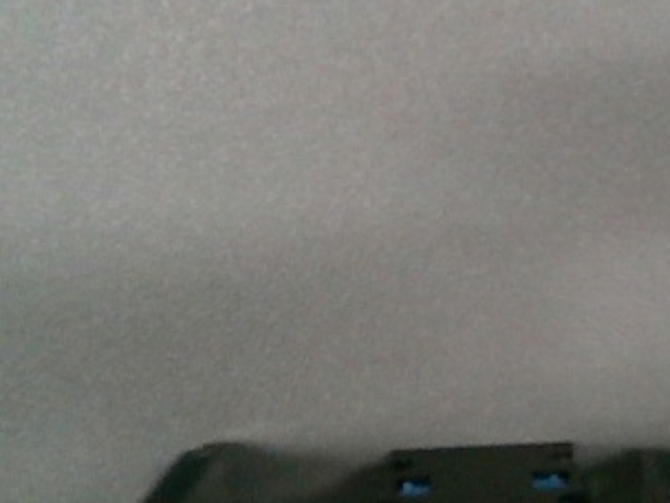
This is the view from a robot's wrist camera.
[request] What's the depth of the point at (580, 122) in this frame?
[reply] 14 centimetres
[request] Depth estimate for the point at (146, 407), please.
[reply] 16 centimetres
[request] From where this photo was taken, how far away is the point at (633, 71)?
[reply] 13 centimetres
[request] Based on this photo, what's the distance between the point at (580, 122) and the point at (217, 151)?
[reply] 6 centimetres
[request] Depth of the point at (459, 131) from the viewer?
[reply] 14 centimetres
